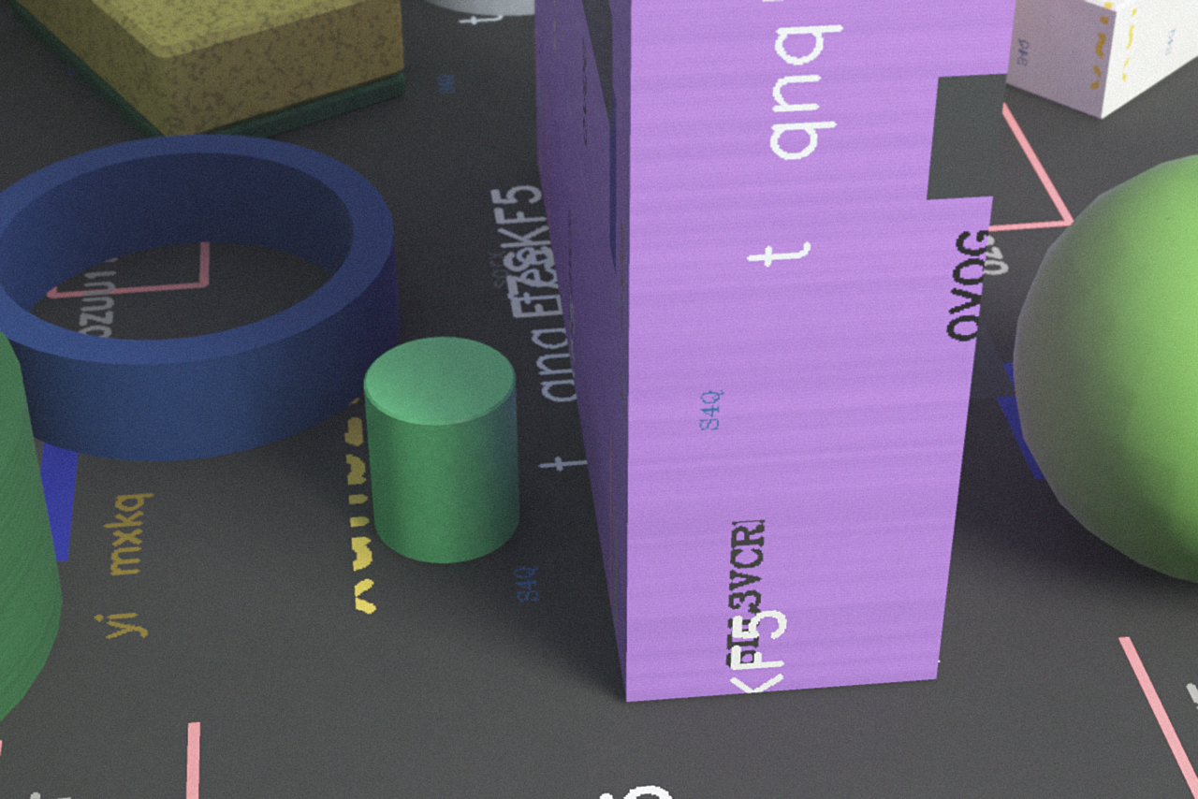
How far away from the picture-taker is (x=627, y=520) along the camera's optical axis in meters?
0.372

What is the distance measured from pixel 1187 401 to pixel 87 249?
25.7cm

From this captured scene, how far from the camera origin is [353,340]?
1.521ft

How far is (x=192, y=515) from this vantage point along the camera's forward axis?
0.440m

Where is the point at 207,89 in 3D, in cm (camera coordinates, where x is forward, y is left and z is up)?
(54.4, 9.5, 7.6)

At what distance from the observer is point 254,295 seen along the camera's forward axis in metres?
0.504

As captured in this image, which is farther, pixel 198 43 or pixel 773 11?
pixel 198 43

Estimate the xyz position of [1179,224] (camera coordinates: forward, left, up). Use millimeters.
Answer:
(389, -101, 31)

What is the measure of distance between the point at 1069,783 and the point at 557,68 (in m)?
0.183

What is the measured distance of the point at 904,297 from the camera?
0.351 m

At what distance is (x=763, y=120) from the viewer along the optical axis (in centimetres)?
33.0

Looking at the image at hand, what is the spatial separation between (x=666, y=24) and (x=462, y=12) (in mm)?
310

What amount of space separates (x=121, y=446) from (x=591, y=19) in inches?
5.56

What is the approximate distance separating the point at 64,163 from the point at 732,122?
0.225 metres

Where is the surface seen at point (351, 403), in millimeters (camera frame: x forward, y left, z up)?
(470, 52, -1)

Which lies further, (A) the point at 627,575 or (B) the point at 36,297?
(B) the point at 36,297

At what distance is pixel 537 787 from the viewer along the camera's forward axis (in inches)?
14.96

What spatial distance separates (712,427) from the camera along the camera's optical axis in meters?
0.362

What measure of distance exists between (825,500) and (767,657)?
0.036m

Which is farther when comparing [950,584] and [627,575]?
[950,584]

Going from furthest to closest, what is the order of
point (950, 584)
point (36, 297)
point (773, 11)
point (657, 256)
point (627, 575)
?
point (36, 297)
point (950, 584)
point (627, 575)
point (657, 256)
point (773, 11)

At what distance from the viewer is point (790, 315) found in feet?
1.151

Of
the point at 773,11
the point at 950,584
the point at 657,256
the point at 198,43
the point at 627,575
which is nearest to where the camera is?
the point at 773,11
